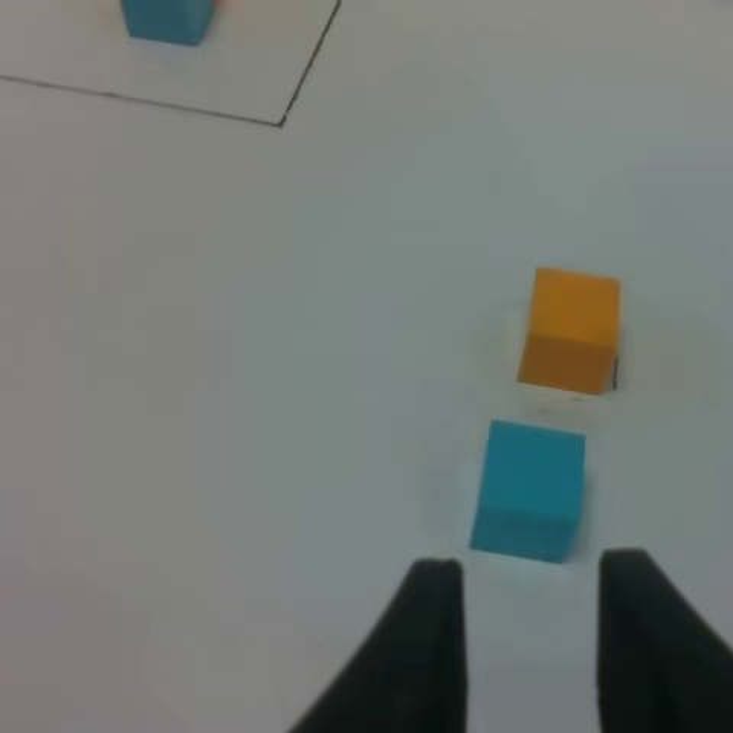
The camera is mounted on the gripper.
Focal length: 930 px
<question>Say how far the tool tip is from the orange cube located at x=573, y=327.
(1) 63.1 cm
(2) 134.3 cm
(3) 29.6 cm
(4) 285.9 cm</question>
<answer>3</answer>
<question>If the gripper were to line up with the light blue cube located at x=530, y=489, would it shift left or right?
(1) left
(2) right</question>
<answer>2</answer>
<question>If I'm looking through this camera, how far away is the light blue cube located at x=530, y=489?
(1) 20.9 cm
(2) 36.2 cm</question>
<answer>2</answer>
